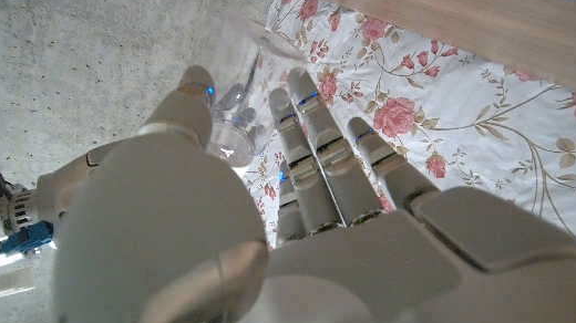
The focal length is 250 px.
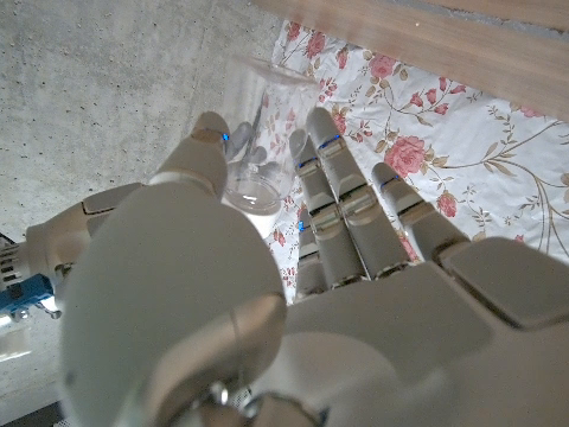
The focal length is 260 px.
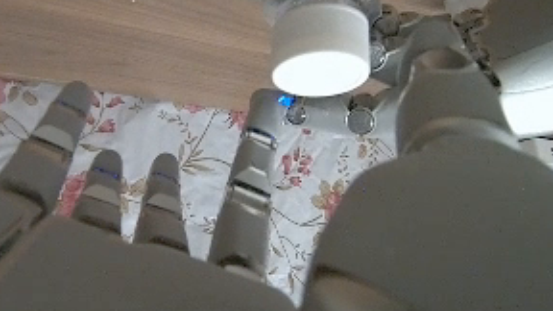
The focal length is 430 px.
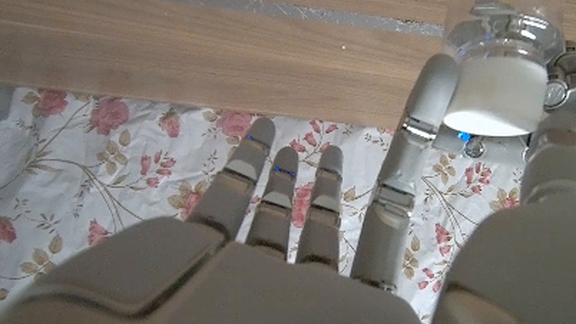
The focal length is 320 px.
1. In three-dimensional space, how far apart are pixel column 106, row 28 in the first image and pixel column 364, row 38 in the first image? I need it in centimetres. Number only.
62.7
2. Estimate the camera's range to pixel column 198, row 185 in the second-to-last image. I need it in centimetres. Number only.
60.8
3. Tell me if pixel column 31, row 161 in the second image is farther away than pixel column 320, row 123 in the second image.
Yep.
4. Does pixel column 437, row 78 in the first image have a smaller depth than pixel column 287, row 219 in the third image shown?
Yep.
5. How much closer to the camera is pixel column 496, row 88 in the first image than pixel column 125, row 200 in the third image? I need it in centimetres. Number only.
12.8
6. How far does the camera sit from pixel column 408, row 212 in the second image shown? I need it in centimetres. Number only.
11.1
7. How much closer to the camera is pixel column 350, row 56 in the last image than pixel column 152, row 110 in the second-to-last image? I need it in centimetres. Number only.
20.2
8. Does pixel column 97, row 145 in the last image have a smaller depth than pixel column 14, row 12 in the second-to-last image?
Nope.
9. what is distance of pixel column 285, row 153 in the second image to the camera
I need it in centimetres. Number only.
13.2
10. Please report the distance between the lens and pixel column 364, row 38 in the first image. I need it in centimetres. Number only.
58.1
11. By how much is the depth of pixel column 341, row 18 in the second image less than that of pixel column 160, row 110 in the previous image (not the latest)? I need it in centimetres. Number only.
14.9
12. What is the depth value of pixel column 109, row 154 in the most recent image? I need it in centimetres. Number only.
59.2
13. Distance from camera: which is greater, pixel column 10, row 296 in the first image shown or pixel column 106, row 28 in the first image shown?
pixel column 10, row 296 in the first image shown
